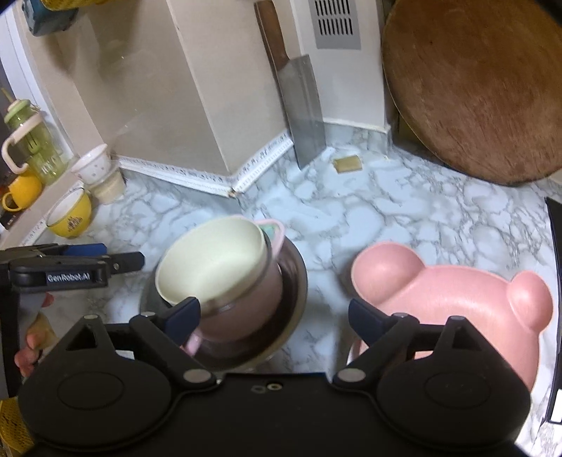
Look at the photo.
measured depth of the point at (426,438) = 1.3 inches
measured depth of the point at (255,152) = 14.9 inches
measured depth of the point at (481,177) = 13.9 inches
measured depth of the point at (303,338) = 10.3 inches
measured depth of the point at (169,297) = 8.3 inches
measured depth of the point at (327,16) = 11.8 inches
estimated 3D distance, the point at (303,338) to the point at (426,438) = 9.4 inches
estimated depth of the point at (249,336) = 9.1 inches
